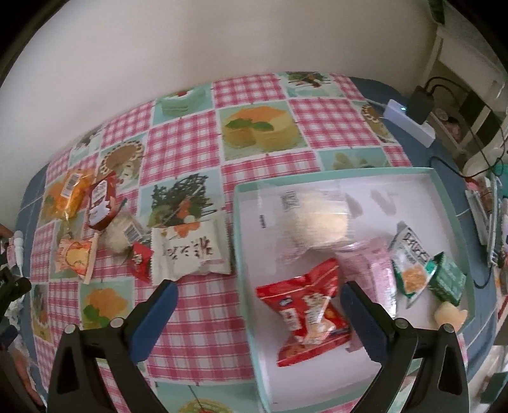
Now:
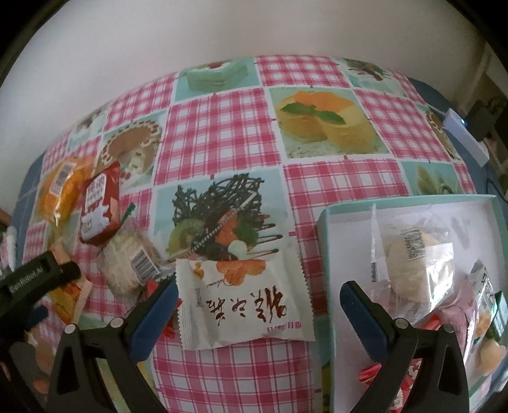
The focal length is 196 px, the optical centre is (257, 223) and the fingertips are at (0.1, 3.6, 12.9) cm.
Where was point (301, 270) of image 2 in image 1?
[225, 229]
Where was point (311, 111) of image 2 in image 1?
[248, 123]
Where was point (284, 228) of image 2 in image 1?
[219, 205]
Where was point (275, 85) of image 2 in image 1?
[224, 107]
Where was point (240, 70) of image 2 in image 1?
[200, 96]
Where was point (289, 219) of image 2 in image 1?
[222, 199]
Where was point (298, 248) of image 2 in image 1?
[227, 217]
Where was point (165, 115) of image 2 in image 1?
[146, 136]
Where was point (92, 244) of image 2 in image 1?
[96, 229]
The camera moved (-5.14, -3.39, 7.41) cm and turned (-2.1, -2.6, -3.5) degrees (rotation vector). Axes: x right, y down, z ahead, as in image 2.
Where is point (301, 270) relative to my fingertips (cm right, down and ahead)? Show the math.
In image 1: (225, 229)
Lens distortion: small
Without the rotation = (225, 229) rotated by (2.1, 2.6, 3.5) degrees = (234, 220)
Shift in x = 234 - 301 = -67 px
Pixels from centre = 234 - 257 = -23 px
Depth = (focal length × move right - pixels from centre × move ahead) / shift = (196 × (-5.14) - (-23) × 7.41) / (-67) = (-1007.44 - (-170.43)) / (-67) = -837.01 / (-67) = 12.5 cm
Right of the camera = (x - centre x) × depth / focal length = (301 - 257) × 12.5 / 196 = 2.8 cm
Down from the camera = (y - centre y) × depth / focal length = (270 - 223) × 12.5 / 196 = 3.0 cm
From the fingertips = (right, down, depth) - fingertips = (2.8, 3.0, 12.5) - (0.1, 3.6, 12.9) = (2.7, -0.6, -0.4) cm
Would the fingertips close on that exact spot? maybe
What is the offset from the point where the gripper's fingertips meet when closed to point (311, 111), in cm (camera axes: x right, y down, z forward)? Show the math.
In image 1: (248, 123)
Lens distortion: too large to triangulate
Depth ≈ 18.2 cm
Right of the camera ≈ 5.8 cm
Down from the camera ≈ -12.3 cm
From the fingertips = (right, down, depth) - fingertips = (5.8, -12.3, 18.2) - (0.1, 3.6, 12.9) = (5.7, -15.9, 5.3) cm
Would the fingertips close on that exact spot? no
